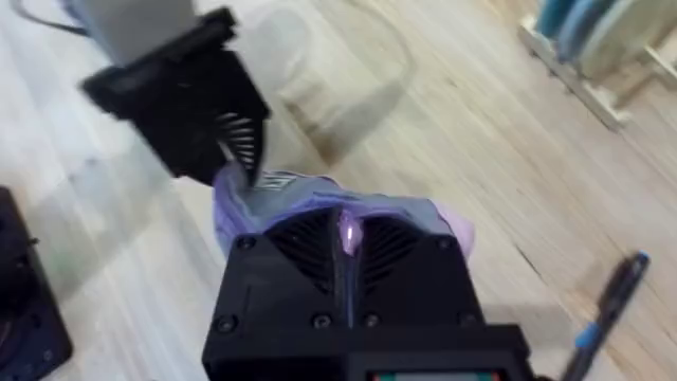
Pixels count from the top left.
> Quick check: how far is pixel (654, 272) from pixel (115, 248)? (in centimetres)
47.7 cm.
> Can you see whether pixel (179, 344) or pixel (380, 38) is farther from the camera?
Pixel (380, 38).
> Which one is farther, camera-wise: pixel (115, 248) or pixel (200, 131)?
Pixel (115, 248).
